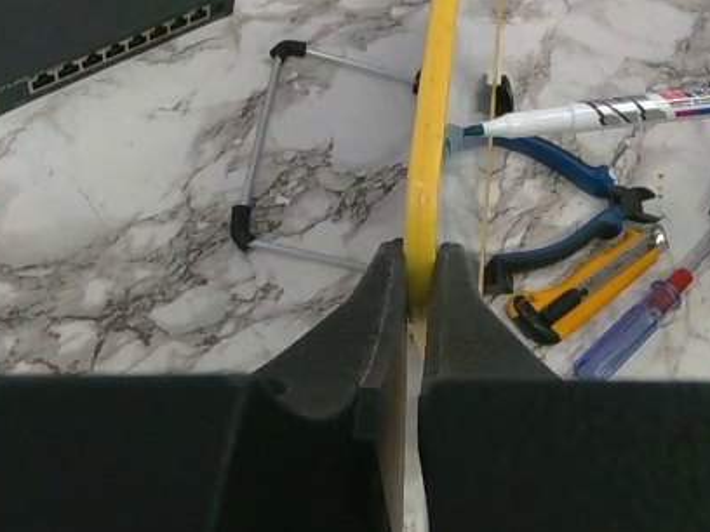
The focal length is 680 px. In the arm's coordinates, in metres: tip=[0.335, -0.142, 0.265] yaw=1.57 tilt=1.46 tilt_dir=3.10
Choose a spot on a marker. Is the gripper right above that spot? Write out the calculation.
Marker: at (677, 105)
Spot straight below the gripper: (425, 259)
Gap right in the picture ≈ 0.087 m
Gap up in the picture ≈ 0.074 m
Picture right, in the arm's axes = (cos(yaw), sin(yaw)) = (cos(1.57), sin(1.57)) = (0.001, 1.000)
Picture up, in the arm's axes = (-sin(yaw), cos(yaw)) = (-1.000, 0.001)
Move = gap right × picture right + gap up × picture up = 0.087 × (0.001, 1.000) + 0.074 × (-1.000, 0.001) = (-0.074, 0.087) m
New position = tip + move = (0.335, -0.142) + (-0.074, 0.087) = (0.261, -0.055) m
Distance to move = √((-0.074)² + 0.087²) = 0.114 m
Lined up (within 0.02 m)? 0.114 ≥ 0.02, so no
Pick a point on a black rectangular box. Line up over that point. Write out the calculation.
Black rectangular box: at (35, 4)
Spot straight below the gripper: (425, 259)
Gap right in the picture ≈ -0.175 m
Gap up in the picture ≈ 0.232 m
Picture right, in the arm's axes = (cos(yaw), sin(yaw)) = (cos(1.57), sin(1.57)) = (0.001, 1.000)
Picture up, in the arm's axes = (-sin(yaw), cos(yaw)) = (-1.000, 0.001)
Move = gap right × picture right + gap up × picture up = -0.175 × (0.001, 1.000) + 0.232 × (-1.000, 0.001) = (-0.232, -0.175) m
New position = tip + move = (0.335, -0.142) + (-0.232, -0.175) = (0.103, -0.317) m
Distance to move = √((-0.232)² + (-0.175)²) = 0.291 m
Lined up before the move (within 0.02 m)? 0.291 ≥ 0.02, so no
